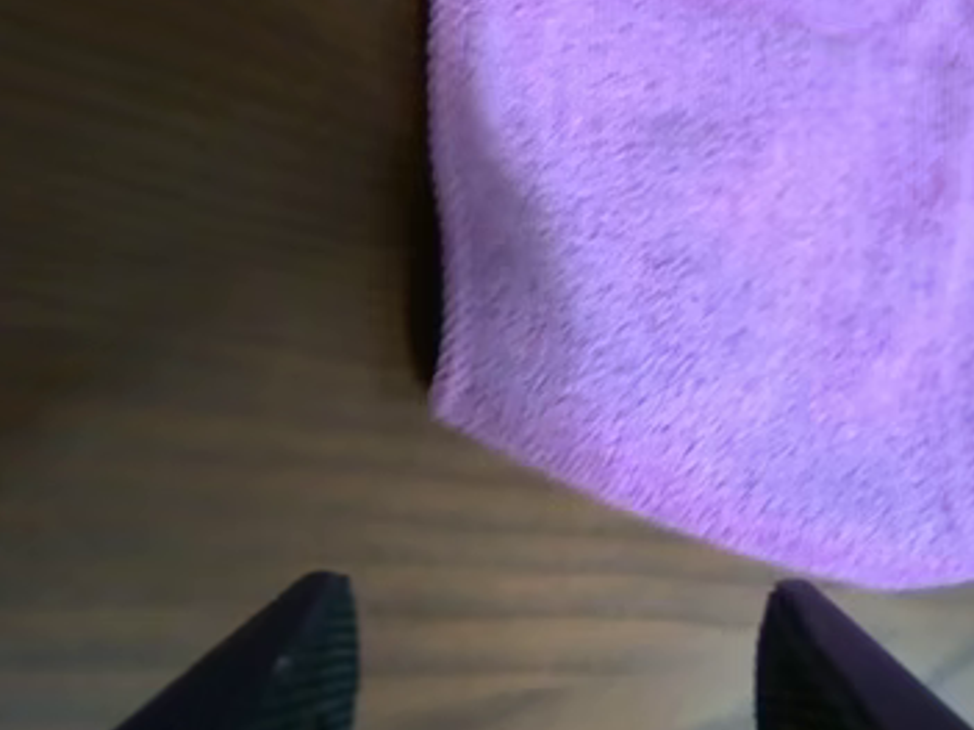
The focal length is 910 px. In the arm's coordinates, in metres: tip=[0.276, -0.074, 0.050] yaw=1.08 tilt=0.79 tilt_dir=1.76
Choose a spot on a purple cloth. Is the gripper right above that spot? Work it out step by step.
Purple cloth: at (806, 68)
Spot straight below the gripper: (305, 509)
Gap right in the picture ≈ 0.119 m
Gap up in the picture ≈ 0.090 m
Picture right, in the arm's axes = (cos(yaw), sin(yaw)) = (cos(1.08), sin(1.08)) = (0.471, 0.882)
Picture up, in the arm's axes = (-sin(yaw), cos(yaw)) = (-0.882, 0.471)
Move = gap right · picture right + gap up · picture up = 0.119 · (0.471, 0.882) + 0.090 · (-0.882, 0.471) = (-0.023, 0.147) m
Target = tip + move = (0.276, -0.074) + (-0.023, 0.147) = (0.253, 0.073) m
Length of the move = √((-0.023)² + 0.147²) = 0.149 m
Lined up (within 0.02 m)? 0.149 ≥ 0.02, so no
